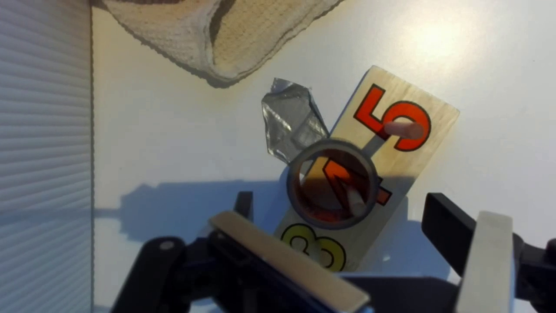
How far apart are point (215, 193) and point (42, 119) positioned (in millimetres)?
106

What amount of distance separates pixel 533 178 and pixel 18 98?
0.920ft

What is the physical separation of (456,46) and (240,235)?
161 mm

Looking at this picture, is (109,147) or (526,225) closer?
(526,225)

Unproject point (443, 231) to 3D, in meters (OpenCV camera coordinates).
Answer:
(0.074, 0.033, 0.143)

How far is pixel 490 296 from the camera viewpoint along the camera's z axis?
0.07 m

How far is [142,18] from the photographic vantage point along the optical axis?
0.19 meters

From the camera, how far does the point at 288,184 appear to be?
180mm

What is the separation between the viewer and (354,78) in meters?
0.19

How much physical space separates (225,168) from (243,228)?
0.10 metres

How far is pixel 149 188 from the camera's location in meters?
0.22

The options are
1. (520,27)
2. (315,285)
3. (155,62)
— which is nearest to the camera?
(315,285)

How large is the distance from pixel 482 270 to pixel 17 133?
210 millimetres

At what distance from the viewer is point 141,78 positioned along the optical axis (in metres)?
0.21

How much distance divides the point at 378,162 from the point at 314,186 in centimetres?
3.9

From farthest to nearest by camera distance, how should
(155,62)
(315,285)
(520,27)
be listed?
(155,62)
(520,27)
(315,285)

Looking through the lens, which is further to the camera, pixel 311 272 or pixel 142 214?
pixel 142 214

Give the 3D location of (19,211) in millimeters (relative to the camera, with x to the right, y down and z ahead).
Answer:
(-138, 28, 169)

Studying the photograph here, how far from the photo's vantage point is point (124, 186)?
0.22m

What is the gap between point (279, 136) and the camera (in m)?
0.20

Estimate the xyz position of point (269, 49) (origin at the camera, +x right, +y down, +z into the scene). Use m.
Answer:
(-0.006, -0.066, 0.194)

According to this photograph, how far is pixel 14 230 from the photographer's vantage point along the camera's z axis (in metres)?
0.17
